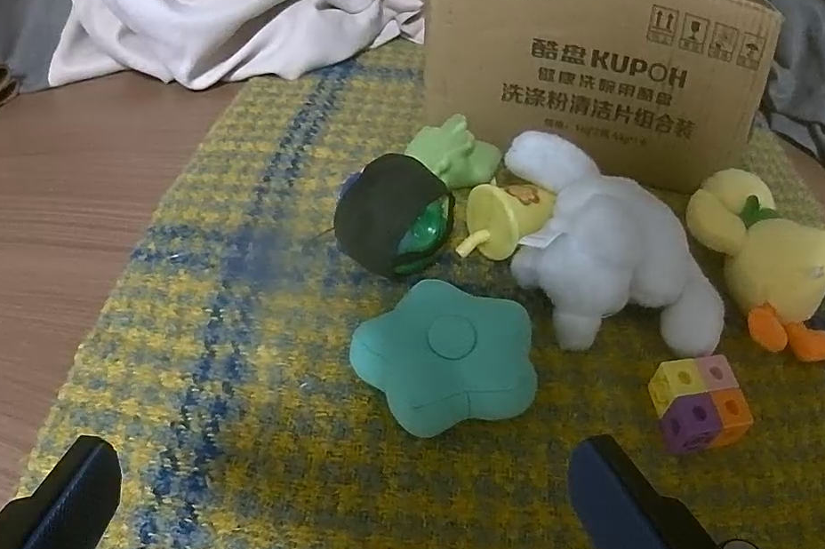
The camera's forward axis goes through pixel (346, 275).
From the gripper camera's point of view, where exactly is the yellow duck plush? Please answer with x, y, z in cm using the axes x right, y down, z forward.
(22.5, -1.0, 21.5)
